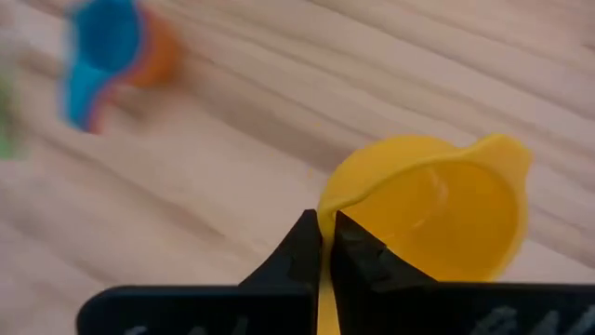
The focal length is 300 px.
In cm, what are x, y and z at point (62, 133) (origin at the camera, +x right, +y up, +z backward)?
(-29.2, 4.5, -37.5)

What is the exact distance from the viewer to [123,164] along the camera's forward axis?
359 millimetres

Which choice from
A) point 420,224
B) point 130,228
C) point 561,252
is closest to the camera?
point 420,224

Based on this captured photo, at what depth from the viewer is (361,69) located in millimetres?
292

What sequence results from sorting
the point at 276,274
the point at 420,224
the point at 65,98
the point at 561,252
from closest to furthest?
1. the point at 276,274
2. the point at 420,224
3. the point at 561,252
4. the point at 65,98

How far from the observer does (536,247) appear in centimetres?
26.9

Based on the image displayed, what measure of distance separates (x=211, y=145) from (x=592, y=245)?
1.211 feet

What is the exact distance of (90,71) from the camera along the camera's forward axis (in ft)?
0.939

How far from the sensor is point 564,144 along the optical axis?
0.260 meters

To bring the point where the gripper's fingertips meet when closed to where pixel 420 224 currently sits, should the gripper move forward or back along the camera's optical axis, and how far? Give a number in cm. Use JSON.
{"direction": "forward", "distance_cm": 2.0}

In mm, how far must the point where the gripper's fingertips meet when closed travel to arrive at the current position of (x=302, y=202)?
206

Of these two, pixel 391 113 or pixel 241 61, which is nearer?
pixel 391 113

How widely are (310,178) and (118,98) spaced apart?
0.246 m

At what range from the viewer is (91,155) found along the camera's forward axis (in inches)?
14.50

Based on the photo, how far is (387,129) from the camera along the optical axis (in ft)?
0.954

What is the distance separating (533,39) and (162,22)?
1.204 ft

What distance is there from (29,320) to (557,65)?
2.217ft

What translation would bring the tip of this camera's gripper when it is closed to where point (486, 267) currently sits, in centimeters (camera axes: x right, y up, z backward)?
(7.0, -2.3, -1.6)

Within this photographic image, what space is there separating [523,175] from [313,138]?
193 millimetres

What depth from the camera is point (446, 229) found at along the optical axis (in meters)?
0.128

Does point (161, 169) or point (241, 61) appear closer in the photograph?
point (241, 61)

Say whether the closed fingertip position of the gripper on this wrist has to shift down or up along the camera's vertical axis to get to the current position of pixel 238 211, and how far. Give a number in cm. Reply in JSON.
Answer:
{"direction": "down", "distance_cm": 2.7}

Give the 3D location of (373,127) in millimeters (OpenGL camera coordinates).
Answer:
(76, 41, -294)

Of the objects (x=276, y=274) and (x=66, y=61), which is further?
(x=66, y=61)

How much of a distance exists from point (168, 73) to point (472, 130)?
1.038ft

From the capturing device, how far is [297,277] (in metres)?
0.061

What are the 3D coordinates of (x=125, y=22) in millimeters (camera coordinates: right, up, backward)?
(-163, 140, -286)
